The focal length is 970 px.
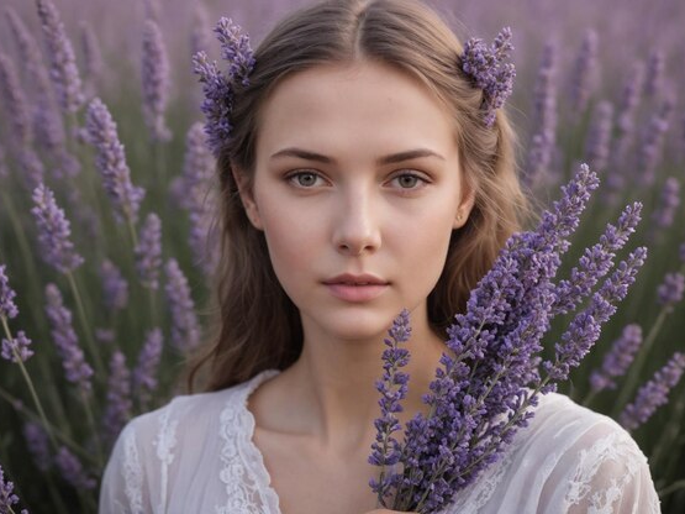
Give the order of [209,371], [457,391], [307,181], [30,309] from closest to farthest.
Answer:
1. [457,391]
2. [307,181]
3. [209,371]
4. [30,309]

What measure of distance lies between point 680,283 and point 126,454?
1320mm

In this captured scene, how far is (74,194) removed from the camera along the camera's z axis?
2935 millimetres

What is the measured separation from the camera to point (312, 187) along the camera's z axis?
166cm

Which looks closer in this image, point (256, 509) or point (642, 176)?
point (256, 509)

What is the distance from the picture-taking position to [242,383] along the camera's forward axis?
2.18 metres

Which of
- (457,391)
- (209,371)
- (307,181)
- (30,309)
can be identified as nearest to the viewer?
(457,391)

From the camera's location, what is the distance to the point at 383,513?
1477 mm

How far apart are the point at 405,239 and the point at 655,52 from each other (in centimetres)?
179

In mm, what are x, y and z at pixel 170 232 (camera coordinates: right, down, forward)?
(-581, -81, 3293)

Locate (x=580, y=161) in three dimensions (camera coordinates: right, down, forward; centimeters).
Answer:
(84, -34, 341)

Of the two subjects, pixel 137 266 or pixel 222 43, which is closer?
pixel 222 43

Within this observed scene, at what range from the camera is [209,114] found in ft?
6.29

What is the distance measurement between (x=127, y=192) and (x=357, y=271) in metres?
0.89

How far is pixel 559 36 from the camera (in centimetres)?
447

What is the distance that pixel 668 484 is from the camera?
8.11ft

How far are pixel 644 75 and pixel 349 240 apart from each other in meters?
2.11

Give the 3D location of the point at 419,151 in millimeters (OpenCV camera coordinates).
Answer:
(129, -178, 1639)

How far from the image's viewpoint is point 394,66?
1.69 metres

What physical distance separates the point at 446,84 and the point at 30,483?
165 cm

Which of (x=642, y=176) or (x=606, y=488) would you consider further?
(x=642, y=176)

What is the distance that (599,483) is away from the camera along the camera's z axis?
1537mm

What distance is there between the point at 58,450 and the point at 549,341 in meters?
1.37
